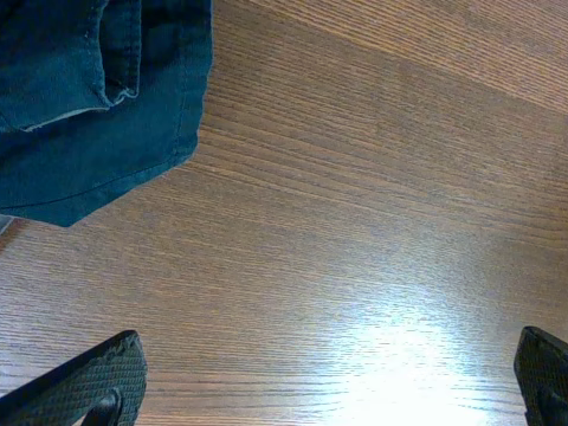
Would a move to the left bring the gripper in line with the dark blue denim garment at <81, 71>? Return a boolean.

True

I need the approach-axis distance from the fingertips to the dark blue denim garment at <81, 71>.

Looks like 5.3 centimetres.

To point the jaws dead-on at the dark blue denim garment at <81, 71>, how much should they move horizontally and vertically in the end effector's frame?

You'd move 7.7 centimetres left and 6.0 centimetres up.

